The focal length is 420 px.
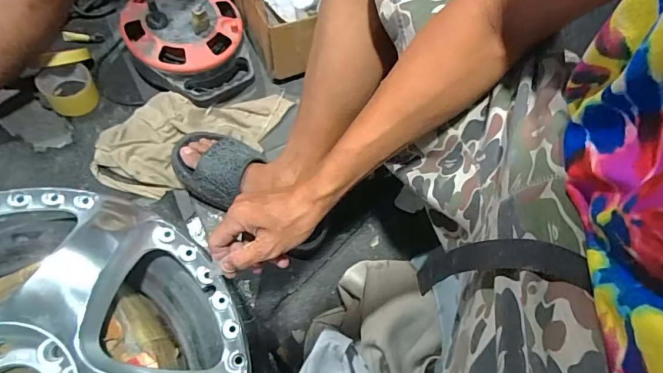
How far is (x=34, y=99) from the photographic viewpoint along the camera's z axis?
783 mm

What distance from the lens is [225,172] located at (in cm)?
63.8

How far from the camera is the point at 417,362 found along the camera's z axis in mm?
580

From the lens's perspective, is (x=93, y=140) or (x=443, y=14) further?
(x=93, y=140)

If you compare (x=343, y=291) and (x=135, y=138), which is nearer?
(x=343, y=291)

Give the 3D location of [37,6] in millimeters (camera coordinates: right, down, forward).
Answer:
(-422, -257, 626)

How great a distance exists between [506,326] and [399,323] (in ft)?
1.012

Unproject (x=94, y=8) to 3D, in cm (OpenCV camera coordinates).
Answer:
(-47.4, -35.5, 87.1)

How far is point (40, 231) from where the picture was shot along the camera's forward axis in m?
0.510

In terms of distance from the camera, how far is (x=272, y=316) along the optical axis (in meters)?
0.651

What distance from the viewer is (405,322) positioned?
554mm

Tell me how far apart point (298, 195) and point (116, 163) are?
433mm

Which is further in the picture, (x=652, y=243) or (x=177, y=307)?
(x=177, y=307)

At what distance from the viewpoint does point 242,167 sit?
633 millimetres

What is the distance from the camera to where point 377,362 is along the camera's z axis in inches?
21.37

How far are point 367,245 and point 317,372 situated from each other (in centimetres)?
25.5

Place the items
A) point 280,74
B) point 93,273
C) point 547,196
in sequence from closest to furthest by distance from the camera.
point 547,196 → point 93,273 → point 280,74

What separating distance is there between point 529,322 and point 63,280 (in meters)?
0.450

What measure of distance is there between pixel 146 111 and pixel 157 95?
4.0cm

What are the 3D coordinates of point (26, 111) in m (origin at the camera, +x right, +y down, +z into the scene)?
(-0.545, -0.133, 0.773)

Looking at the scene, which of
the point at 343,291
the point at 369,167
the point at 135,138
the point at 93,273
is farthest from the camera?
the point at 135,138

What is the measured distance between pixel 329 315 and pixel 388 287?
0.406ft

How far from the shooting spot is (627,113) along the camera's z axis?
254 millimetres
